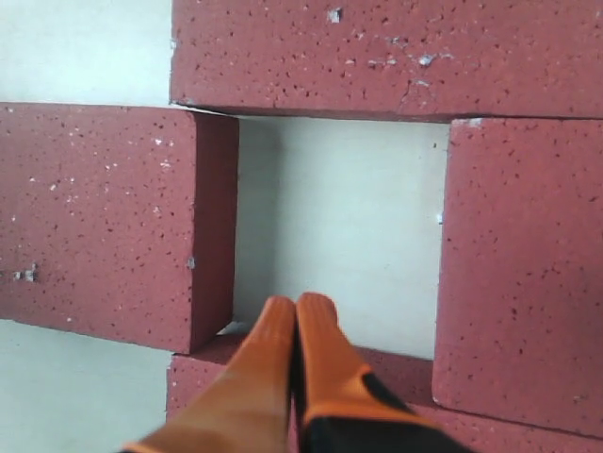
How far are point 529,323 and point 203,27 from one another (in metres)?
0.187

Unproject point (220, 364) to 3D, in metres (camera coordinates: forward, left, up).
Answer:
(0.222, 0.038, -0.075)

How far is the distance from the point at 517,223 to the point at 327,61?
0.331 feet

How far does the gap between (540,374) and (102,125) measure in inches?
8.85

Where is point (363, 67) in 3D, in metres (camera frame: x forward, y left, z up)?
(0.194, -0.026, 0.058)

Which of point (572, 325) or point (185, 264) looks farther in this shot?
point (185, 264)

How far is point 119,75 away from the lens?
0.279m

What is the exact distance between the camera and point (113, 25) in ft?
0.907

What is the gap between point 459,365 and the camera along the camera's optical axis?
192 mm

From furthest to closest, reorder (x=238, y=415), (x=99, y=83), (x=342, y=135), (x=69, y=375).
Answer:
(x=69, y=375)
(x=99, y=83)
(x=342, y=135)
(x=238, y=415)

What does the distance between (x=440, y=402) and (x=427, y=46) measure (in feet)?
0.478

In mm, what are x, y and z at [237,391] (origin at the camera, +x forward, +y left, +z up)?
(74, 10, -29)

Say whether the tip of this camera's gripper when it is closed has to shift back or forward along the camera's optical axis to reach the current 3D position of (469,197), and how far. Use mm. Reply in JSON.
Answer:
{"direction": "forward", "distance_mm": 65}

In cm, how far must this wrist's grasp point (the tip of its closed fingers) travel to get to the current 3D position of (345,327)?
14.0

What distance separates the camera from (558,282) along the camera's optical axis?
178 millimetres

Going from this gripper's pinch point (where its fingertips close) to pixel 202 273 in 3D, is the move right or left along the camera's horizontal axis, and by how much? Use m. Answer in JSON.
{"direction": "left", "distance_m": 0.049}

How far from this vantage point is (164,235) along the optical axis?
22.8 cm

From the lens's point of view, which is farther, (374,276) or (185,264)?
(374,276)

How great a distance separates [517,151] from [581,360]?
0.083m

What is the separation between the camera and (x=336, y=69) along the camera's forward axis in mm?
197

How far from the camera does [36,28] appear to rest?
0.292 meters

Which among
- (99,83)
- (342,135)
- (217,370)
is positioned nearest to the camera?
(217,370)

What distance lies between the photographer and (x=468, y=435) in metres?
0.192

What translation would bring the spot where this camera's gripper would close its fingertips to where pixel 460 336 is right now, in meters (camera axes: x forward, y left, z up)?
(0.071, -0.066, -0.021)

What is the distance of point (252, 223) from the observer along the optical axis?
26.4cm

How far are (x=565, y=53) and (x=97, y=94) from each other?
248 millimetres
